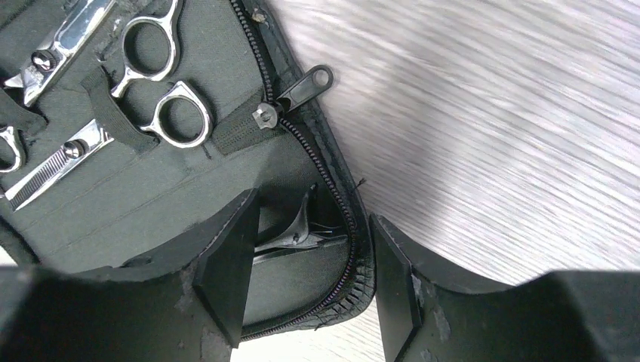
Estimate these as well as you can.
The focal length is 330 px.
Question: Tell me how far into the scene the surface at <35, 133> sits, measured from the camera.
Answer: 6.5 inches

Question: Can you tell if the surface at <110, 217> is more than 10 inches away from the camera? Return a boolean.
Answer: false

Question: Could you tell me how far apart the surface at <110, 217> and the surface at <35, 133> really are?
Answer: 2.2 inches

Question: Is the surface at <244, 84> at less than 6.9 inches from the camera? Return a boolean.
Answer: true

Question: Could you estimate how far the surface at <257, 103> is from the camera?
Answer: 5.5 inches

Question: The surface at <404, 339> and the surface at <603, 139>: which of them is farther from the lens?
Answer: the surface at <603, 139>

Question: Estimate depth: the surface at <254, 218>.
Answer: 5.4 inches

